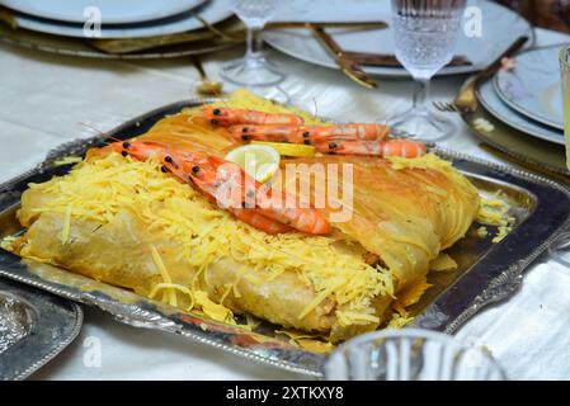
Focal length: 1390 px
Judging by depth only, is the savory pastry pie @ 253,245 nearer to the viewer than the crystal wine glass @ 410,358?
No
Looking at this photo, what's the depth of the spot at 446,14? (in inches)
Estimated at 48 inches.
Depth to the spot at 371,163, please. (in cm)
The depth is 107 centimeters.
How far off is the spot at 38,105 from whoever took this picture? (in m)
Around 1.31 meters.
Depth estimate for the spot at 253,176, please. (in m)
Roughly 1.03 meters from the viewpoint.
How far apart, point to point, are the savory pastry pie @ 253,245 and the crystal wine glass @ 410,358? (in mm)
Estimated: 219 millimeters.
